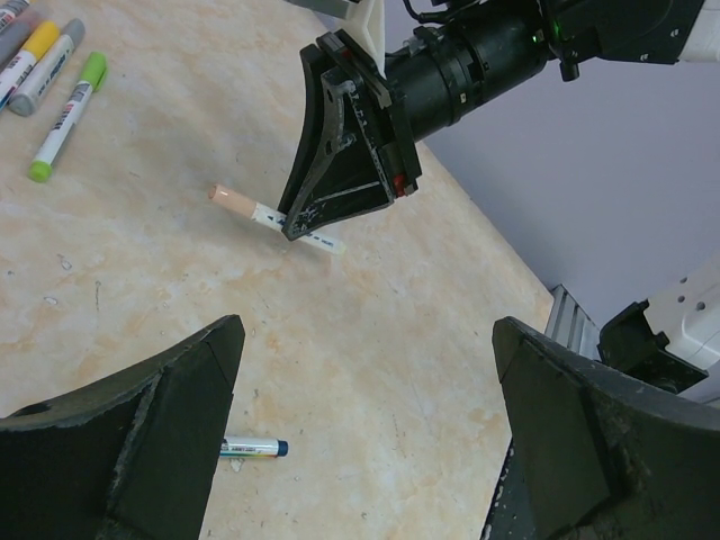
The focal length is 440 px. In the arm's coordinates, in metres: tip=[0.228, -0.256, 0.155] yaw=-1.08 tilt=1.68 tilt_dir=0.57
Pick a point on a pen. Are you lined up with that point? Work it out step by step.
Pen: at (93, 73)
Spot straight below the gripper: (209, 471)
Error right in the picture ≈ -0.172 m
Error up in the picture ≈ 0.235 m
Picture right, in the arm's axes = (cos(yaw), sin(yaw)) = (cos(-1.08), sin(-1.08)) = (0.471, -0.882)
Picture up, in the arm's axes = (-sin(yaw), cos(yaw)) = (0.882, 0.471)
Move = error right × picture right + error up × picture up = -0.172 × (0.471, -0.882) + 0.235 × (0.882, 0.471) = (0.126, 0.262) m
Goal = tip + move = (0.228, -0.256) + (0.126, 0.262) = (0.354, 0.006) m
Distance to move = √(0.126² + 0.262²) = 0.291 m
Lined up (within 0.02 m)? 0.291 ≥ 0.02, so no
